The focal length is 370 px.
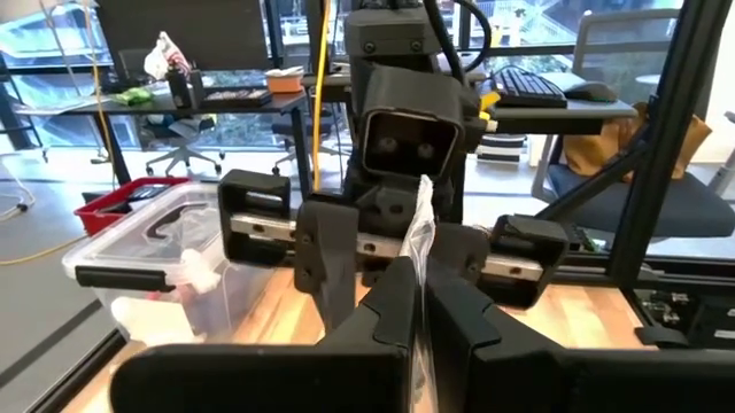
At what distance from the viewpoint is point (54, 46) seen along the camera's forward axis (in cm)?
338.0

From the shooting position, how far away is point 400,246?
21.8 centimetres

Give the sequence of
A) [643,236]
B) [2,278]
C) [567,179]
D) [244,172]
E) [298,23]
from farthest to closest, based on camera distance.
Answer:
[298,23], [2,278], [567,179], [643,236], [244,172]

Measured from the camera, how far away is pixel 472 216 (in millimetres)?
2496

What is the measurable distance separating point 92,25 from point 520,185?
3.947m

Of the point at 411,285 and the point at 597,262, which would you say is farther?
the point at 597,262

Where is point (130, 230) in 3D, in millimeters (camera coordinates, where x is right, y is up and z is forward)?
(-339, -28, 520)

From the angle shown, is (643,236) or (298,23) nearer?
(643,236)

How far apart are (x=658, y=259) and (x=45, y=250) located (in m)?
2.975

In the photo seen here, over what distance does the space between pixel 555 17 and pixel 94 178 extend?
168.16 inches

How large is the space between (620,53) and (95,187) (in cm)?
380.8

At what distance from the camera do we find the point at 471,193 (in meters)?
2.837

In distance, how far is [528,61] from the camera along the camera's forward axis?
3.193 m

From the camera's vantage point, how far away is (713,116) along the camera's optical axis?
1.490 m

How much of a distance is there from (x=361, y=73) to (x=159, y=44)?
3.629 m

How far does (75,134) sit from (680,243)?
15.298 feet

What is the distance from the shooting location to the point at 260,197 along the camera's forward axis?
0.717ft

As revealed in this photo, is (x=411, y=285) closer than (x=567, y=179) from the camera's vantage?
Yes

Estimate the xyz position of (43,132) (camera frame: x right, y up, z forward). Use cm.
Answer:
(-324.0, 76.9, 363.1)

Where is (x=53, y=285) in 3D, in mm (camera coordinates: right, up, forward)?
(-1728, -408, 1999)

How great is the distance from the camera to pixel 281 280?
2.181 feet

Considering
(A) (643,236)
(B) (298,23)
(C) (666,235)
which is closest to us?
(A) (643,236)

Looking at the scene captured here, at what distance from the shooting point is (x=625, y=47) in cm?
154.7
